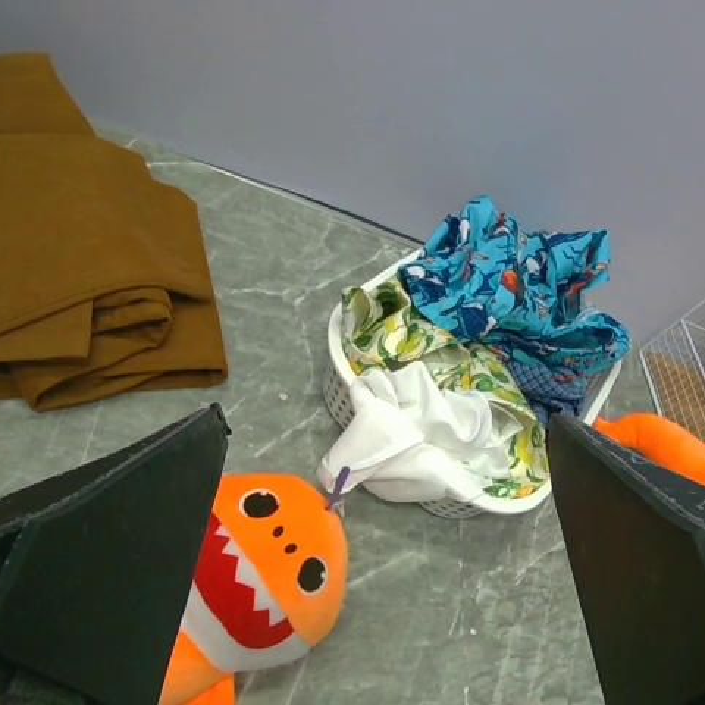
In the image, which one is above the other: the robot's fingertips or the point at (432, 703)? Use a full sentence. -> In the image, the robot's fingertips are above the point at (432, 703).
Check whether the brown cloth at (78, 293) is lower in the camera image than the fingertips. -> No.
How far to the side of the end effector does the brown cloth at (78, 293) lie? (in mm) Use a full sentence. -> The left/right gap between the gripper fingers and the brown cloth at (78, 293) measures 228 millimeters to the left.
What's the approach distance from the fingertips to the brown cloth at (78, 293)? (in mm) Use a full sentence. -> Ignoring sideways offset, the brown cloth at (78, 293) is ahead of the fingertips along the approach axis by 205 millimeters.
